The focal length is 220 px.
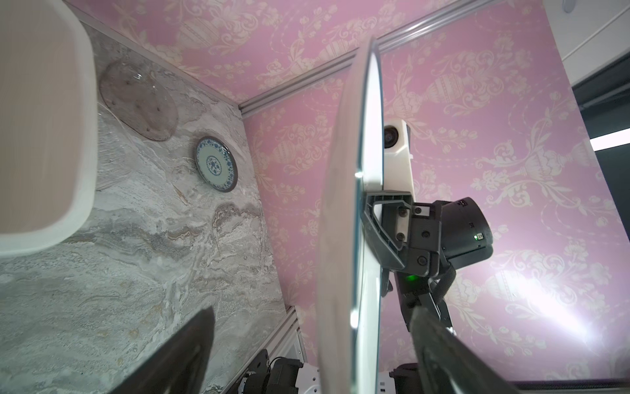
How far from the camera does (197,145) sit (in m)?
0.569

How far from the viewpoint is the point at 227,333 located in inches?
20.18

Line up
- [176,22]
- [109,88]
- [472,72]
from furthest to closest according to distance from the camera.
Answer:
1. [472,72]
2. [176,22]
3. [109,88]

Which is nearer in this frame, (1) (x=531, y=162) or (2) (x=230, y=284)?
(2) (x=230, y=284)

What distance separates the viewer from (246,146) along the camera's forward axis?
795 millimetres

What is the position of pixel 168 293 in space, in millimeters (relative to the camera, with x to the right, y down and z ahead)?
(-270, 176, 415)

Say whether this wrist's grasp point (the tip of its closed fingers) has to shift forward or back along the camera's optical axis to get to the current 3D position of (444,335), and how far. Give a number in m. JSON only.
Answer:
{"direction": "back", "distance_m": 0.020}

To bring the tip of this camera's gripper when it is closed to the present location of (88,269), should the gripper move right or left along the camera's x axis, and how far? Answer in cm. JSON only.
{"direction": "left", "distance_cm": 32.3}

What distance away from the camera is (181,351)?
73mm

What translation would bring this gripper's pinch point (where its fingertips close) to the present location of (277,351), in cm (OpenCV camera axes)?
(-10.3, 39.1, 57.0)

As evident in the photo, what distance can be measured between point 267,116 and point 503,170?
2.558ft

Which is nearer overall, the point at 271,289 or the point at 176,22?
the point at 176,22

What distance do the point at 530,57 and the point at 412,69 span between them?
0.295 m

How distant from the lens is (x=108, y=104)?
400 millimetres

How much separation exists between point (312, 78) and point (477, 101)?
51.6 centimetres

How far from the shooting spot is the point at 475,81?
25.33 inches

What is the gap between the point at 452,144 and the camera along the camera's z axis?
2.172ft

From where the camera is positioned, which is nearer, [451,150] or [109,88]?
[109,88]

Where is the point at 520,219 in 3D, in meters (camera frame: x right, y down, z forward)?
(0.576, 0.068, 0.610)

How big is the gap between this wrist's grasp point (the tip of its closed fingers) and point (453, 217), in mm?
231

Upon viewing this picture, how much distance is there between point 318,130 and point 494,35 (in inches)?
22.22

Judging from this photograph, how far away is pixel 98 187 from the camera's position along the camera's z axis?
355 mm

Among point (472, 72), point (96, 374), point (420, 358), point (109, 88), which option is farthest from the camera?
point (472, 72)

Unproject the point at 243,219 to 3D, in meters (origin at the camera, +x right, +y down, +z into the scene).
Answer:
(-0.211, 0.074, 0.675)

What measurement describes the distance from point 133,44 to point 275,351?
2.674 feet

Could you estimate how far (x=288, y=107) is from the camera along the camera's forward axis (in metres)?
0.829

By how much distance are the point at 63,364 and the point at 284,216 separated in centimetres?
60.8
